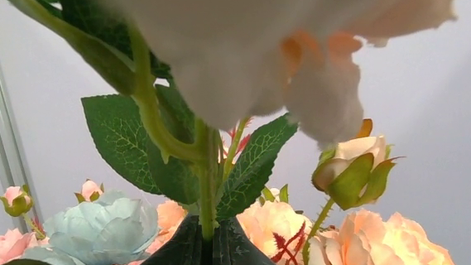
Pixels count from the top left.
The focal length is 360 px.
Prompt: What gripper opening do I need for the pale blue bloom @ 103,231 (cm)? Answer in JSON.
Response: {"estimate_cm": 3.4}

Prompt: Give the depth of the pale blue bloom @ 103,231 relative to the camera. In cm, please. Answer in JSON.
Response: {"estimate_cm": 17.4}

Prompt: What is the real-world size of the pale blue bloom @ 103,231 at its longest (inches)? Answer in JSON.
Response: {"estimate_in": 2.1}

